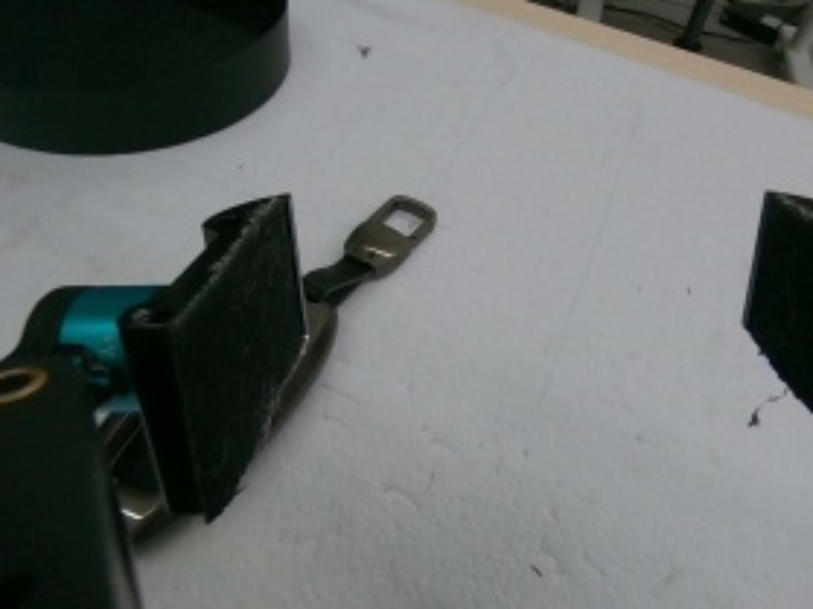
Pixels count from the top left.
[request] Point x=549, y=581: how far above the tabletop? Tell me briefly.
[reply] It's 0.000 m up.
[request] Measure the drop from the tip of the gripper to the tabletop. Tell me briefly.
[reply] The drop is 0.088 m.
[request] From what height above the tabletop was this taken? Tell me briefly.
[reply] The camera is at 0.173 m.
